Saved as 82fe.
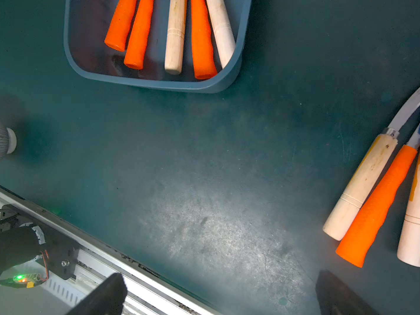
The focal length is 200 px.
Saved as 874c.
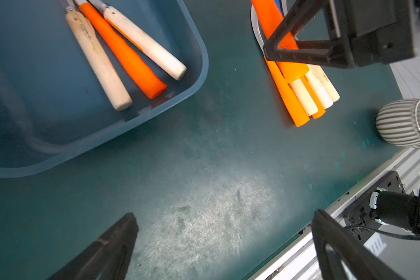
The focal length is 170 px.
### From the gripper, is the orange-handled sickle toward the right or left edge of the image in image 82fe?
Right.

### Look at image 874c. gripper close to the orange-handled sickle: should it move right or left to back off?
Left.

